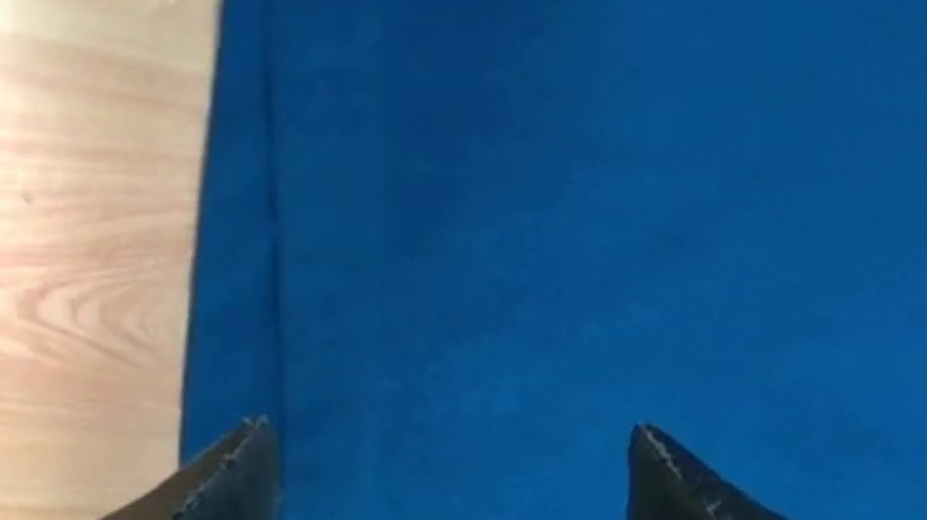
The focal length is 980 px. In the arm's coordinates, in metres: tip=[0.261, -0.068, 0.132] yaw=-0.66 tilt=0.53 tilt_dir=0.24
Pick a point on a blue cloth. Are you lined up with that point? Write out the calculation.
Blue cloth: at (749, 76)
Going straight down, the gripper lands at: (295, 206)
Gap right in the image: about 0.130 m
Gap up in the image: about 0.025 m
Image right, in the arm's axes = (cos(yaw), sin(yaw)) = (cos(-0.66), sin(-0.66)) = (0.790, -0.613)
Image up, in the arm's axes = (-sin(yaw), cos(yaw)) = (0.613, 0.790)
Move = gap right * image right + gap up * image up = 0.130 * (0.790, -0.613) + 0.025 * (0.613, 0.790) = (0.118, -0.060) m
Target = tip + move = (0.261, -0.068) + (0.118, -0.060) = (0.379, -0.128) m
Length of the move = sqrt(0.118^2 + (-0.060)^2) = 0.132 m
Lined up (within 0.02 m)? 0.132 >= 0.02, so no
